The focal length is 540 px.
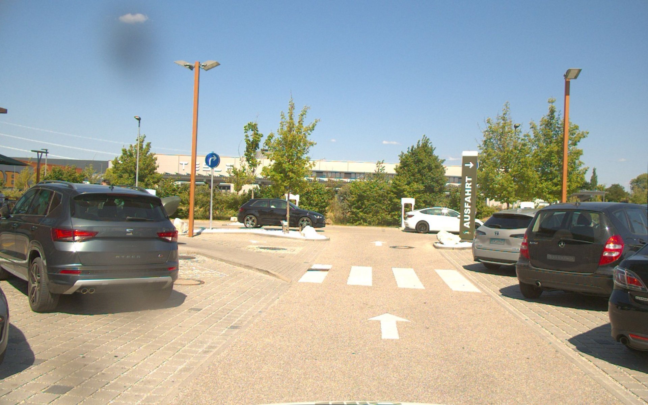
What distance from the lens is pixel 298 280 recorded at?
1091 centimetres

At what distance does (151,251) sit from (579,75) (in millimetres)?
17295

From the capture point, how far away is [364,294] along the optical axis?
933cm

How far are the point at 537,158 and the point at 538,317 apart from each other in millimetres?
14227

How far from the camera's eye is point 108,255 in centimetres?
677

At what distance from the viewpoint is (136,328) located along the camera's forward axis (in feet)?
21.1

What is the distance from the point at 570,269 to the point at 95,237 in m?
6.74

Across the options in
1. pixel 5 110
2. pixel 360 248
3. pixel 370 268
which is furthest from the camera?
pixel 5 110

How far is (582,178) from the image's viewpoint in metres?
20.0

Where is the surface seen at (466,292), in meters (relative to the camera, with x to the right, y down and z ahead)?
(2.42, 1.56, 9.58)

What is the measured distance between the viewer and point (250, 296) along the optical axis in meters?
9.04

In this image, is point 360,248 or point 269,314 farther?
point 360,248

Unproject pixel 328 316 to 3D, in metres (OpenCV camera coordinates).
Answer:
(0.00, 1.54, 7.52)

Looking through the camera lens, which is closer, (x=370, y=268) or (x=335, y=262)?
(x=370, y=268)

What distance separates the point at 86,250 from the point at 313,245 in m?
11.4

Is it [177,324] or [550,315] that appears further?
[550,315]

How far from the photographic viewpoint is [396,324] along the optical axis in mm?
6934

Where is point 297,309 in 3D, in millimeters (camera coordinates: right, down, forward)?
(-459, 1506, 7782)

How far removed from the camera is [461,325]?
22.8 feet

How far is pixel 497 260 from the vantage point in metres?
12.0

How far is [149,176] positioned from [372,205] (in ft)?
56.5

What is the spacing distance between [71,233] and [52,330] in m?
1.15

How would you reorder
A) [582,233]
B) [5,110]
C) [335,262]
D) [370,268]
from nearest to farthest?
1. [582,233]
2. [370,268]
3. [335,262]
4. [5,110]
